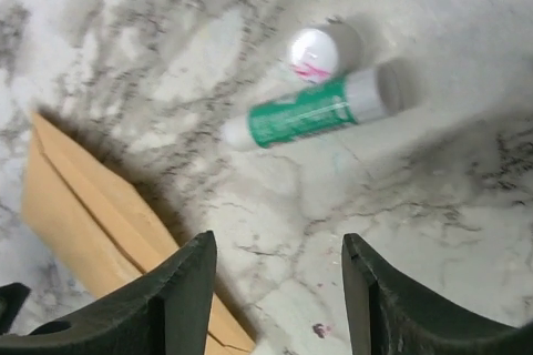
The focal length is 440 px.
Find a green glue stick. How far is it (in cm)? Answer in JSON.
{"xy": [366, 95], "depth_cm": 15.1}
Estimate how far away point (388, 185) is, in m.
0.180
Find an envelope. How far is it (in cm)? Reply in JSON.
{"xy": [90, 216], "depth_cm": 31.3}
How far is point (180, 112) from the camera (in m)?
0.229
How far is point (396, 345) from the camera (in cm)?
6.8
